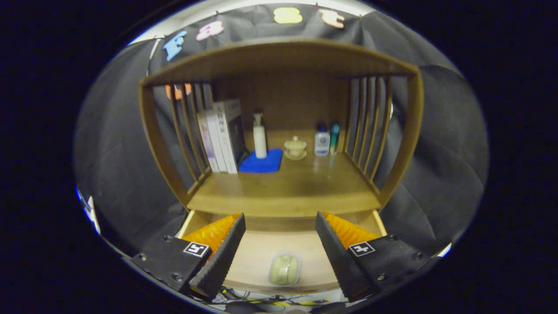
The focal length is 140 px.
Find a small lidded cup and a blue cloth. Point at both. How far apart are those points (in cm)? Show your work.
Small lidded cup: pixel (295, 148), depth ≈ 48.5 cm
Blue cloth: pixel (261, 162), depth ≈ 46.8 cm
Gap in the image plane ≈ 12.8 cm
Depth gap = 48.5 − 46.8 = 1.7 cm
Distance = √(gap in the image plane² + depth gap²) = √(12.8² + 1.7²) = 12.9 cm
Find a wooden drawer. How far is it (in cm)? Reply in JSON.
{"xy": [261, 250], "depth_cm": 29.6}
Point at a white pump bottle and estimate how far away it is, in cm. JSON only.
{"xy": [260, 137], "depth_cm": 49.6}
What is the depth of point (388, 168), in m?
0.733
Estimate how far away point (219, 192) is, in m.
0.359
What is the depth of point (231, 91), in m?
0.447
